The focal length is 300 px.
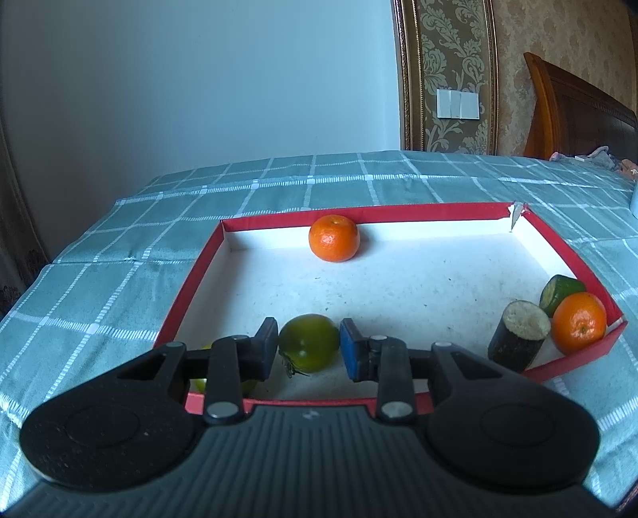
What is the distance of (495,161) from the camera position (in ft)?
1.698

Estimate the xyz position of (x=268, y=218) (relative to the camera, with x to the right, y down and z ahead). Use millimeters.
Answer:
(-40, -33, 280)

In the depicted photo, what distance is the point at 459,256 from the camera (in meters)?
0.250

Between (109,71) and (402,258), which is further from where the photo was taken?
(109,71)

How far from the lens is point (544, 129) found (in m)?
0.790

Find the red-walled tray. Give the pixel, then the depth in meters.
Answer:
[199,275], 0.223 meters

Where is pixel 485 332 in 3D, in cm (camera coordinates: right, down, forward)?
(12.2, 5.6, 17.7)

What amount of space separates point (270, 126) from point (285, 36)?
0.868 ft

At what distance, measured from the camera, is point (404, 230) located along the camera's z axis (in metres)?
0.279

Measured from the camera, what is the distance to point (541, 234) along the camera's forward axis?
0.230 meters

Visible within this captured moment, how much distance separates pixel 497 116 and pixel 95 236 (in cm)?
115.1

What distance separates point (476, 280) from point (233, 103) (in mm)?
730

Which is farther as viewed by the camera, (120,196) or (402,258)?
(120,196)

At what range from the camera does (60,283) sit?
0.899ft

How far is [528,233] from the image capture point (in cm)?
24.9

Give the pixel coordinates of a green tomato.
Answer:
(308, 342)

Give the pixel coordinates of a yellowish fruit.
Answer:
(199, 385)

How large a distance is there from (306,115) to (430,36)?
1.461ft

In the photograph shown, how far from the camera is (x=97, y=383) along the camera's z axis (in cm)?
5.8

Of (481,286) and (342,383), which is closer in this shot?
(342,383)
